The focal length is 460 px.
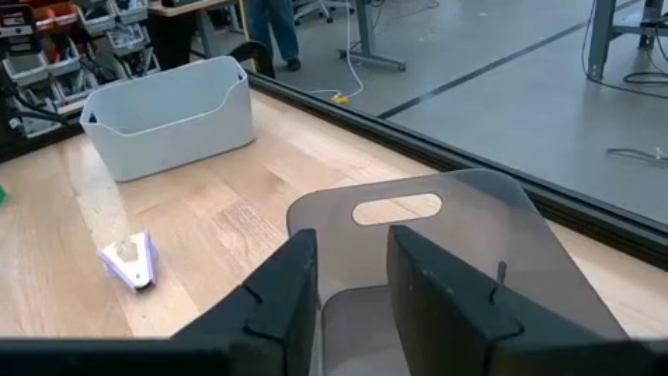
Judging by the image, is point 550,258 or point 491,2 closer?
point 550,258

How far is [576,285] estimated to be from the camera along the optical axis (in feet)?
0.699

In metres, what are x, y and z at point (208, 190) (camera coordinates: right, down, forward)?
(-0.133, 0.002, 0.475)

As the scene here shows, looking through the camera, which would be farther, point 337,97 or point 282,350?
point 337,97

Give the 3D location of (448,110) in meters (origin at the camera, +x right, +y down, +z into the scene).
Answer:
(0.609, -0.420, 2.461)

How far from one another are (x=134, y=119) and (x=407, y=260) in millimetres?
591

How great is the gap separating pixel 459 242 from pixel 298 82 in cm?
306.7

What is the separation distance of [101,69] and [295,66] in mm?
1536

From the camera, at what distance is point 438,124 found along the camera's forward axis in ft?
7.671

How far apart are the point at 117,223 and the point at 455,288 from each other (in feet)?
1.448

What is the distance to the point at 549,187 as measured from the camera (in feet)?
1.210

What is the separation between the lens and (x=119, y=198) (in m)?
0.488

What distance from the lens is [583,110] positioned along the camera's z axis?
7.357 feet

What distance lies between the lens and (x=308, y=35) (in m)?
4.233

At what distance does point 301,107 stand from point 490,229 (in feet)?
1.346

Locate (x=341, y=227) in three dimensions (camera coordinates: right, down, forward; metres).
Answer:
(0.004, 0.025, 0.291)

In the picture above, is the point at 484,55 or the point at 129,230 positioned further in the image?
the point at 484,55

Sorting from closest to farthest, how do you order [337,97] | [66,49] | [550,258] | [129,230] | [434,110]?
[550,258], [129,230], [66,49], [434,110], [337,97]

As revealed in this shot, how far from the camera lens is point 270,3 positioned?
2857 mm

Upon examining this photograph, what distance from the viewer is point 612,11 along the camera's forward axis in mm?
2363

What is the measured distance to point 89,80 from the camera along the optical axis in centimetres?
209.4

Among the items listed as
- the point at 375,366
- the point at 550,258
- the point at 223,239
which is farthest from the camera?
the point at 223,239

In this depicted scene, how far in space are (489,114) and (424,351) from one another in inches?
95.37
